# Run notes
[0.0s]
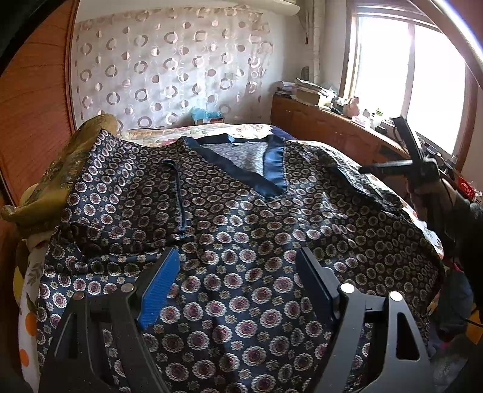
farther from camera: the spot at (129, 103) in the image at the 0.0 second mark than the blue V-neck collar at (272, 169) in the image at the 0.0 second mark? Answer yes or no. yes
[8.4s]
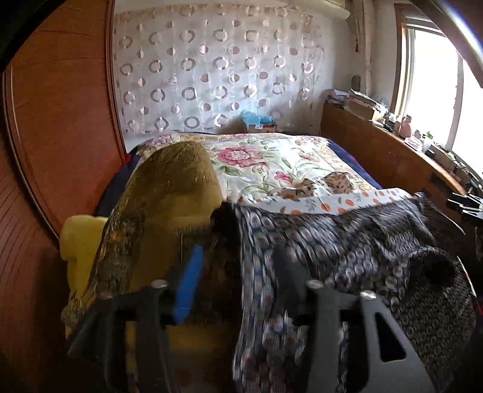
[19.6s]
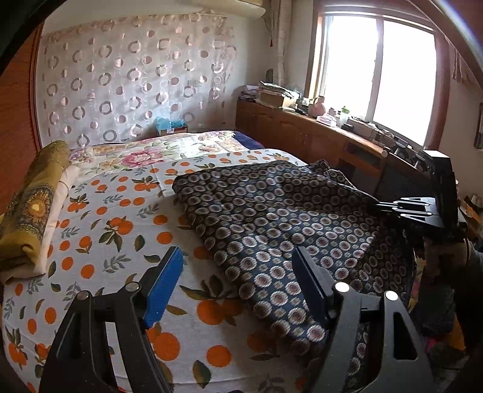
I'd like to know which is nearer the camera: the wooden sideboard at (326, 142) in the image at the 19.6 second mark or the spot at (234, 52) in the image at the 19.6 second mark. The wooden sideboard at (326, 142) in the image at the 19.6 second mark sits closer.
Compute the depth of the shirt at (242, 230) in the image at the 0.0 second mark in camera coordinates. I'd say 202 mm.
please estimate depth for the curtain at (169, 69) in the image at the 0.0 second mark Estimated at 1479 mm.
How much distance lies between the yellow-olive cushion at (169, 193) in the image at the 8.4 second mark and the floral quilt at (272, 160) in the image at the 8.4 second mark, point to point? Just about 881 mm.
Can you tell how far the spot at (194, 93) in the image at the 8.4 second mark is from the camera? It's roughly 1595 mm from the lens.
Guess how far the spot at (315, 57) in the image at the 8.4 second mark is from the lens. Around 1477 mm.
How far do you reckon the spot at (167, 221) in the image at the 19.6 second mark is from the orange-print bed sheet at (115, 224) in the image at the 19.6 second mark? Roughly 81 mm.
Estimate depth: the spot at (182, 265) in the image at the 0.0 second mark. Roughly 159 mm.
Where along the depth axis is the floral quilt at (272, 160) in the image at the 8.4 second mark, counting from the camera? Maybe 1032 mm.
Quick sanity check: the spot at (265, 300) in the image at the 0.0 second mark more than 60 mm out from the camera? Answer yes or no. yes
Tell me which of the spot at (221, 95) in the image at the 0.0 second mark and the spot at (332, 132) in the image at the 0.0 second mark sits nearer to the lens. The spot at (332, 132) in the image at the 0.0 second mark is closest.
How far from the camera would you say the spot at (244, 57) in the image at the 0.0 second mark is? The depth is 1643 mm.
